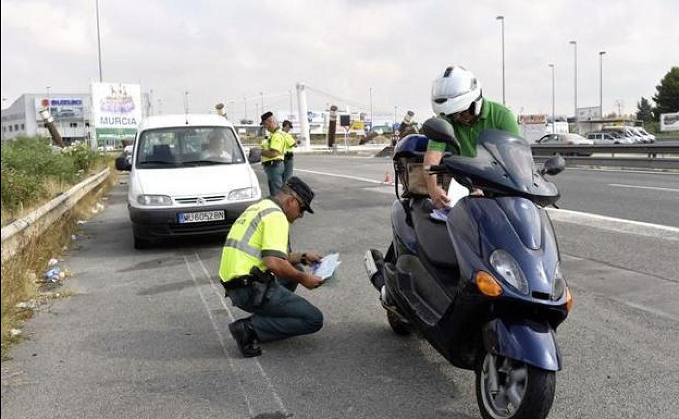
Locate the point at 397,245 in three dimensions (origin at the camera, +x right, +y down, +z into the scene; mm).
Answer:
(421, 259, 4613)

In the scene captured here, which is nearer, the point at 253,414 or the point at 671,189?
the point at 253,414

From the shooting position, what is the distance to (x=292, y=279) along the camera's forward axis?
4605 mm

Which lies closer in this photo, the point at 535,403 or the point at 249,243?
the point at 535,403

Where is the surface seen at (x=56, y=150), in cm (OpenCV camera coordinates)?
(-851, -178, 1912)

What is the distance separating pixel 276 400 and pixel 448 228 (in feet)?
4.78

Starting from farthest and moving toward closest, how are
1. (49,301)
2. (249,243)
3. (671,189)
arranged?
(671,189), (49,301), (249,243)

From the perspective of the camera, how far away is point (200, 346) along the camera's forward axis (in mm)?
4816

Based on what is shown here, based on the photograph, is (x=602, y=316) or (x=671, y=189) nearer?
(x=602, y=316)

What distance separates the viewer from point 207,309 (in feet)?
19.1

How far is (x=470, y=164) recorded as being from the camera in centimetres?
344

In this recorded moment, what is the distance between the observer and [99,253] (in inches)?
344

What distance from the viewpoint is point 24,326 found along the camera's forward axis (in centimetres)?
533

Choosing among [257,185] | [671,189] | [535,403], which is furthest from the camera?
[671,189]

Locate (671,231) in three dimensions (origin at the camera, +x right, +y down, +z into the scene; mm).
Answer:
(4401, 292, 8430)

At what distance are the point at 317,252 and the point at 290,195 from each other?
369 cm

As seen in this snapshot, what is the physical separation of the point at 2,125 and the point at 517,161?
2.52 metres

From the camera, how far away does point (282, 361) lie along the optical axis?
4.48 meters

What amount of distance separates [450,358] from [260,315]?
1.71 meters

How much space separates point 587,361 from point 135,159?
7329 millimetres

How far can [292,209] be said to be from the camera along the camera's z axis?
4691 mm

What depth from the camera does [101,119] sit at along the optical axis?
3638 centimetres

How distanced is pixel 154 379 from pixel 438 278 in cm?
198
